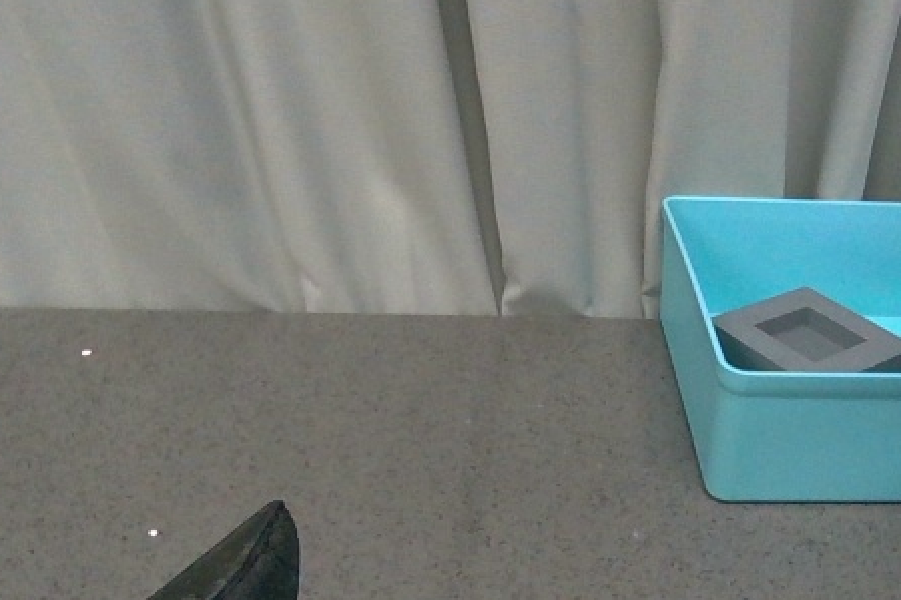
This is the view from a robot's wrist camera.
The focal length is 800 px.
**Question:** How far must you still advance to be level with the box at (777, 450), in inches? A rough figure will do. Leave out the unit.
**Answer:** 11

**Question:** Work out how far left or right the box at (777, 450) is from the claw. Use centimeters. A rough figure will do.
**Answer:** right by 12

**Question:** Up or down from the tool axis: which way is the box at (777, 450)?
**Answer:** down

